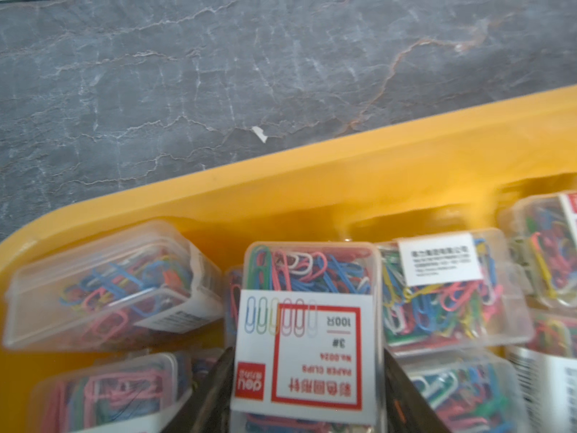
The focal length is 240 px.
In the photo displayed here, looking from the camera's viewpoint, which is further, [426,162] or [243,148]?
[243,148]

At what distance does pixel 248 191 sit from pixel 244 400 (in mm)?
64

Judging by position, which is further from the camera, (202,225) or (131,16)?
(131,16)

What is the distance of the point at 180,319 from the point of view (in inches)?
4.04

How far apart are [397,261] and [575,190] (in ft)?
0.327

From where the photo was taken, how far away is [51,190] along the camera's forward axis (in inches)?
6.94

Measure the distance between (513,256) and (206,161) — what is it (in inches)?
7.33

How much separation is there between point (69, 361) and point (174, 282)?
6.0cm

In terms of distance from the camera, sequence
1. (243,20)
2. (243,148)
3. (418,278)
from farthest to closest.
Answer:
1. (243,20)
2. (243,148)
3. (418,278)

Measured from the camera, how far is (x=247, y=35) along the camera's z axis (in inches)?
7.39

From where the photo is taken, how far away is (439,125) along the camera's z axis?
0.259ft

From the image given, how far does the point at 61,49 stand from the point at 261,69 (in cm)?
15.9

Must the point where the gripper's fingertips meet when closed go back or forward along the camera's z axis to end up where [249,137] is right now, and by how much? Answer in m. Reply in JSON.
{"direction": "forward", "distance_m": 0.074}

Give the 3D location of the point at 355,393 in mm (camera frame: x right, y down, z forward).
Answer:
(21, 51, 73)

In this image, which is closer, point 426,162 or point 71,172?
point 426,162

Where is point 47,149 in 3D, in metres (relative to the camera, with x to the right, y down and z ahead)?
(-0.167, -0.044, 0.183)

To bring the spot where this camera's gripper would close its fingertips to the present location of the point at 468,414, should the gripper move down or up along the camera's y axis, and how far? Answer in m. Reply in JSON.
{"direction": "down", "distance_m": 0.026}

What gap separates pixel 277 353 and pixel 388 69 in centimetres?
18.3

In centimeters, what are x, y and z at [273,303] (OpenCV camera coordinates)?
(-0.5, 2.8, 8.4)

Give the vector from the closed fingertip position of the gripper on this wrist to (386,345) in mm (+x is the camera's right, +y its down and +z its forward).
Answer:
(38, 4, 13)

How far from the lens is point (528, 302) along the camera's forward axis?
10.7 cm

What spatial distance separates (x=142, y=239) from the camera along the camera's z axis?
3.38 inches

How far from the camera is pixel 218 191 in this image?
8.4cm

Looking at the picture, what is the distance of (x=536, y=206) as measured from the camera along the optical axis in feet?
0.369

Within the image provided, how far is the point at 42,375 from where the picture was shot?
0.327ft

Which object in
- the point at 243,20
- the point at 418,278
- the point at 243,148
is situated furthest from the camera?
the point at 243,20

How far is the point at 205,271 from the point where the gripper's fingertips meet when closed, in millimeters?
53
